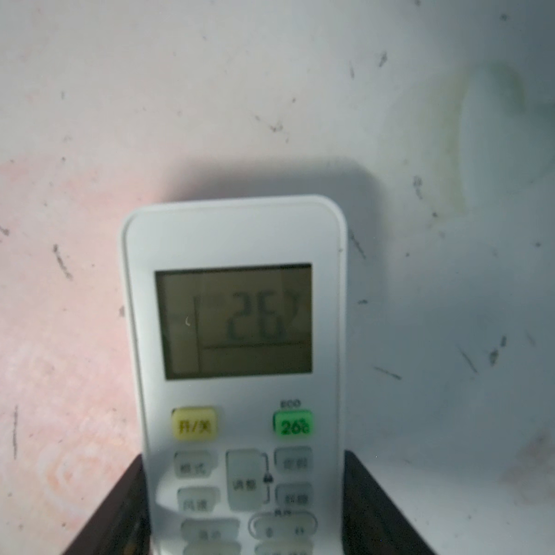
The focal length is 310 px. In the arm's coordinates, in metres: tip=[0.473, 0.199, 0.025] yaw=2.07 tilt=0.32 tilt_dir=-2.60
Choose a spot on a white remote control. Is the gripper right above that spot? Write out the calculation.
White remote control: pixel (234, 270)
Spot straight below the gripper: (237, 469)
Error right in the image ≈ 0.000 m
Error up in the image ≈ 0.057 m
Image right, in the arm's axes = (cos(yaw), sin(yaw)) = (cos(2.07), sin(2.07)) = (-0.479, 0.878)
Image up, in the arm's axes = (-sin(yaw), cos(yaw)) = (-0.878, -0.479)
Move = error right × image right + error up × image up = 0.000 × (-0.479, 0.878) + 0.057 × (-0.878, -0.479) = (-0.050, -0.027) m
New position = tip + move = (0.473, 0.199) + (-0.050, -0.027) = (0.423, 0.172) m
Length of the move = √((-0.050)² + (-0.027)²) = 0.057 m
Lined up (within 0.02 m)? 0.057 ≥ 0.02, so no
